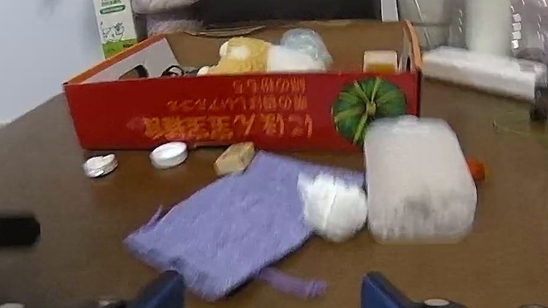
**Suppose the white crumpled ball at pixel x=333, y=204 and the tan block at pixel x=235, y=158 swapped positions. From the camera's view, which side of the white crumpled ball at pixel x=333, y=204 would the tan block at pixel x=235, y=158 sit on, left or right?
A) right B) left**
A)

**Reading this image like a line of English text, which would you reach first, the white crumpled ball at pixel x=333, y=204 or the purple knitted pouch at pixel x=234, y=222?
A) the white crumpled ball B) the purple knitted pouch**
B)

**If I add a logo on one half, which half keeps it off the part of the frosted plastic container at pixel x=418, y=179, left or right?
A) right B) left**
B)

